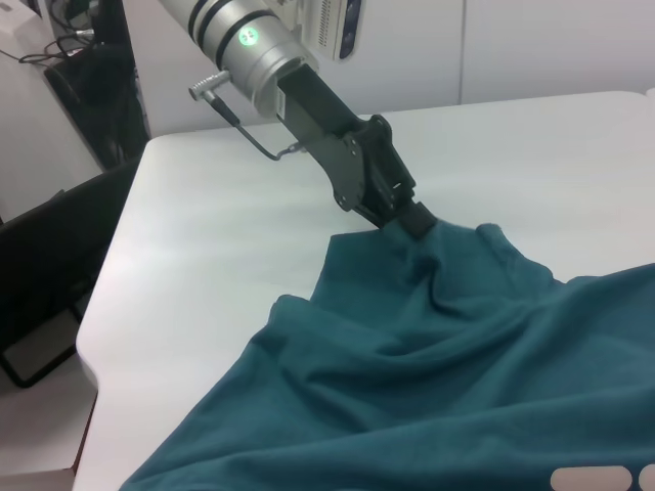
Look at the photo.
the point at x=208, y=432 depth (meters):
0.301
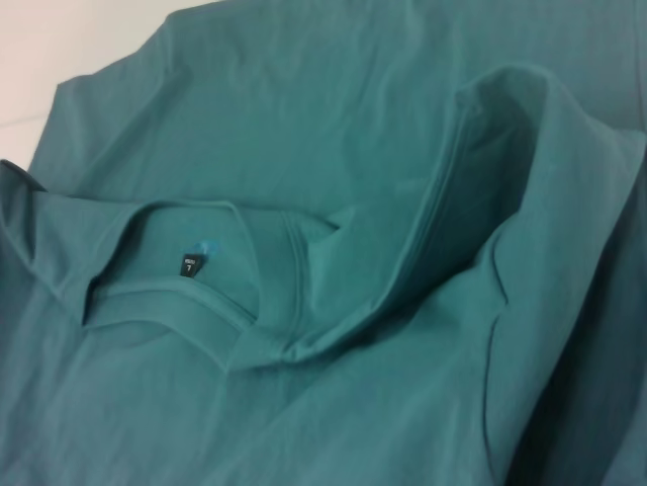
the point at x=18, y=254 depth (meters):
0.478
